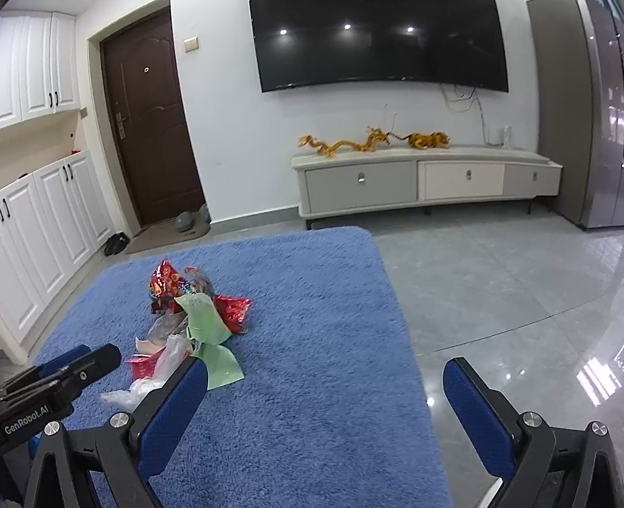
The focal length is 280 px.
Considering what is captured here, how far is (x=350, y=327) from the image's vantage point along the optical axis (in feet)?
0.898

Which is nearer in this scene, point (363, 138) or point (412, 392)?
point (412, 392)

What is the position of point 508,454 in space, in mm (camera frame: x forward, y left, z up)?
(48, -54, -54)

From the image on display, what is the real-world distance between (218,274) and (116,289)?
224 millimetres

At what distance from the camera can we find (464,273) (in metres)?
1.083

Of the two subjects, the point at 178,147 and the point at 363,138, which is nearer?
the point at 363,138

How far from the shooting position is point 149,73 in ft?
5.482

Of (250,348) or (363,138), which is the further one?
(363,138)

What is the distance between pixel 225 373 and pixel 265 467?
10.0 centimetres

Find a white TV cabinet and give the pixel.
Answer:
(421, 180)

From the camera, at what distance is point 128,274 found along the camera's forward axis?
46.5 cm

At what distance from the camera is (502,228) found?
1390 millimetres

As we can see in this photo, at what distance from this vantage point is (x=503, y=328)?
784 mm

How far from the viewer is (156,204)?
222.4cm

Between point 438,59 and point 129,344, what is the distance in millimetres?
1858

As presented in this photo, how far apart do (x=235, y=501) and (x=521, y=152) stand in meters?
2.195

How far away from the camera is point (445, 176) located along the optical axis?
140.0 cm

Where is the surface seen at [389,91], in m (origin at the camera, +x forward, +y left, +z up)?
(1.414, -0.439, 0.965)
